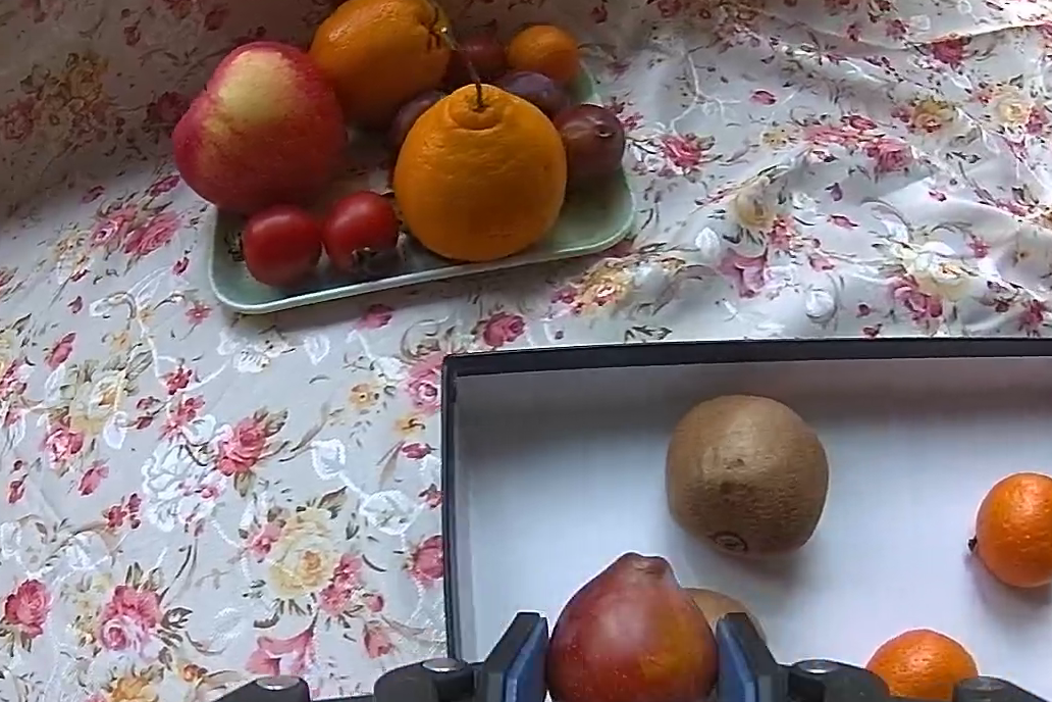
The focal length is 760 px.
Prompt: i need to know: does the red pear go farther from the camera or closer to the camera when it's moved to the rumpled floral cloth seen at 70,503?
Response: farther

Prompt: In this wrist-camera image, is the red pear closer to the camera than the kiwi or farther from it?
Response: closer

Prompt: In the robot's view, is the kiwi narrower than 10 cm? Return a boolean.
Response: True

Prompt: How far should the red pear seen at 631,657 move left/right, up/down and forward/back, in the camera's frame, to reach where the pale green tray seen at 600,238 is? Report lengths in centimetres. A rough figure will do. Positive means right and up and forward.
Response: (-1, +13, +18)

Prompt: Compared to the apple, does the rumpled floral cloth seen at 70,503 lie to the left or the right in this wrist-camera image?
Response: left

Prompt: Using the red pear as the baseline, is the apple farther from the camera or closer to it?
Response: farther

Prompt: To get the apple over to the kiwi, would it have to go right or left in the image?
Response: right

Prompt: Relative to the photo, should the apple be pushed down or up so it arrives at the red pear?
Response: down

